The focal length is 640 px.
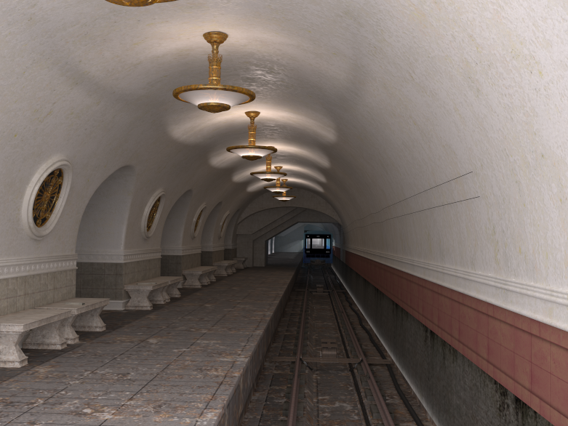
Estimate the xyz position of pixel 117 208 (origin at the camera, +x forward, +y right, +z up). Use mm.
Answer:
(13288, -3444, 97)

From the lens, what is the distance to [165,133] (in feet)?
39.7

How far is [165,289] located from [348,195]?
7.37 metres

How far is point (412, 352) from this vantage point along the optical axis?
36.8 ft

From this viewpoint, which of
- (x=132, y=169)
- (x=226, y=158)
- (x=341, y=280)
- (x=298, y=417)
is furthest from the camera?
(x=341, y=280)

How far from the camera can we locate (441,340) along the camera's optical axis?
8784mm

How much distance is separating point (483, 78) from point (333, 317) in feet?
58.9

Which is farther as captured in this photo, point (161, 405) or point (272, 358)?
point (272, 358)

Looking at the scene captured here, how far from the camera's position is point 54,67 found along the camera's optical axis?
7129 millimetres

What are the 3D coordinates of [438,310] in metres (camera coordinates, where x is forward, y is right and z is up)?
(8.50, 2.02, -1.28)

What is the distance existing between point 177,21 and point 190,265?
14.1 m

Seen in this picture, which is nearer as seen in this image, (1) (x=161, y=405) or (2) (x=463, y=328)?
(1) (x=161, y=405)

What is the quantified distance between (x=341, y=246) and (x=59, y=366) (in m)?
29.8

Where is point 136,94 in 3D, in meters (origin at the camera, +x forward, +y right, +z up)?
(9.37, -2.15, 1.73)

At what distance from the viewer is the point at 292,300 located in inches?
1040

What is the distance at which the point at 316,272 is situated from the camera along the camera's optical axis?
4988cm

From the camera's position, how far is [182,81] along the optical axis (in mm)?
9689

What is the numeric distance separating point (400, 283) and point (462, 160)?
20.6 feet

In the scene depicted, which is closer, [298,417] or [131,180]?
[298,417]

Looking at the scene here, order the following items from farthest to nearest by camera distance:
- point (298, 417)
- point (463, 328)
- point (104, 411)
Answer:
point (298, 417) → point (463, 328) → point (104, 411)

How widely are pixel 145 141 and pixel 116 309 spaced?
12.5 feet

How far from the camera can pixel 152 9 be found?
6.84 metres

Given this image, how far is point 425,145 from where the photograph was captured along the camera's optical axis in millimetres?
7318
